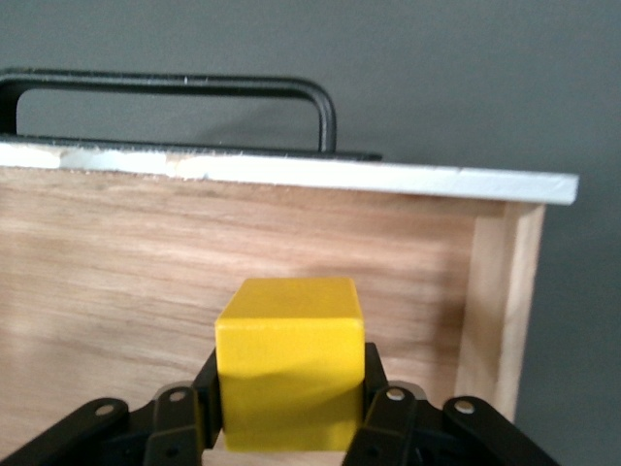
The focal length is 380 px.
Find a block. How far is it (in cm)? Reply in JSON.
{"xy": [289, 334], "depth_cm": 12.3}
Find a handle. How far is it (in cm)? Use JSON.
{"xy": [16, 82], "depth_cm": 17.0}
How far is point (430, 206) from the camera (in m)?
0.186
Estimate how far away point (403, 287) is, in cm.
20.4
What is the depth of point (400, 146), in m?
0.285
